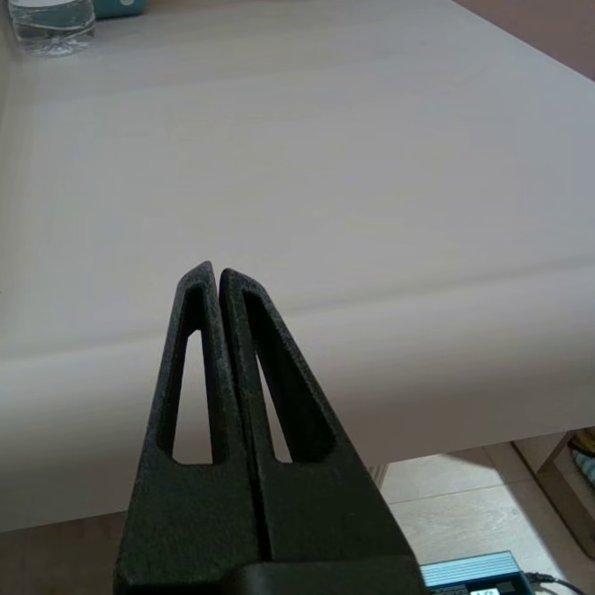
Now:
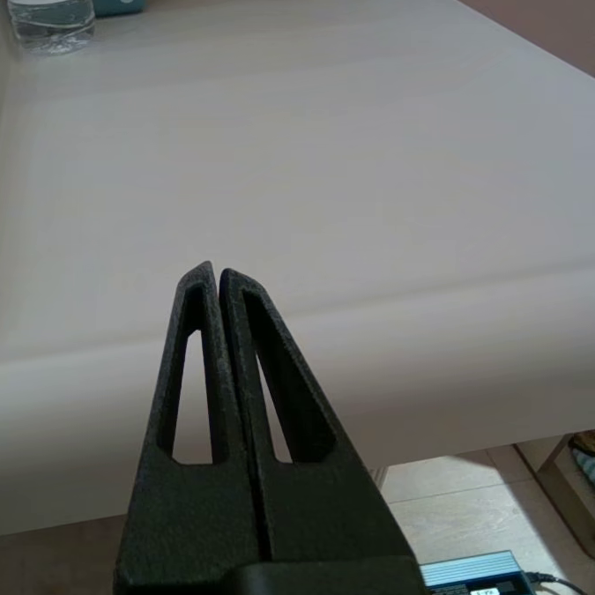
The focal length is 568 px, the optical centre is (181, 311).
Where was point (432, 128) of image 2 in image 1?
[430, 128]
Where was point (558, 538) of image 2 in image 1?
[557, 538]
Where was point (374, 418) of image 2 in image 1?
[372, 415]
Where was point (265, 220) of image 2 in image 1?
[265, 220]
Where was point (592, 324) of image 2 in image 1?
[589, 323]
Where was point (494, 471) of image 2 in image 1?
[493, 471]
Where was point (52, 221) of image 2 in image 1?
[53, 221]
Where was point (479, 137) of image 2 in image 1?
[476, 137]
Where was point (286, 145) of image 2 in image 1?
[285, 145]
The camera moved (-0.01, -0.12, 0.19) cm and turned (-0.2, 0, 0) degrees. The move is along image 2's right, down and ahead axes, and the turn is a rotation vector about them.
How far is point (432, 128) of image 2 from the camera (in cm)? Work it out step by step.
Match in image 1: (430, 128)
Lens distortion: small
Corrected for the turn = (430, 128) rotated by (0.2, 0, 0) degrees = (430, 126)
Disparity in x = 430 - 432 = -2 px, too small to triangulate
Depth: about 31.4 cm
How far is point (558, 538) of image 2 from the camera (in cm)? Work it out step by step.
Match in image 1: (557, 538)
Lens distortion: small
Corrected for the turn = (557, 538) rotated by (0.2, 0, 0) degrees = (556, 536)
Disparity in x = 556 - 558 = -2 px, too small to triangulate
Depth: about 92.8 cm
